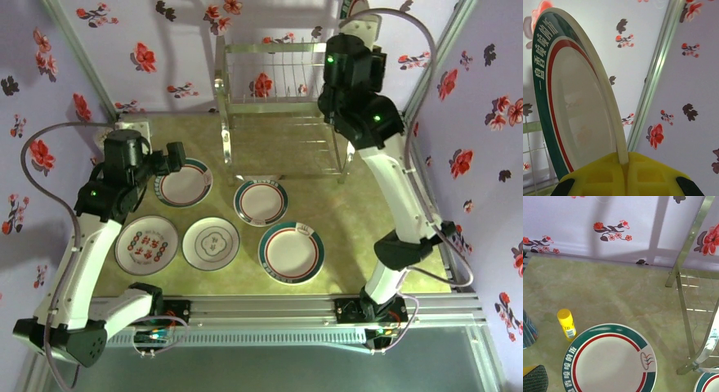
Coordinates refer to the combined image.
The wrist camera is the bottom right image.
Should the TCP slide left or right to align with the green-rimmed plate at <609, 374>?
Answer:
left
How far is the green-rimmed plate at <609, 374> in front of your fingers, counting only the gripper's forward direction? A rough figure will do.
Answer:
20 cm
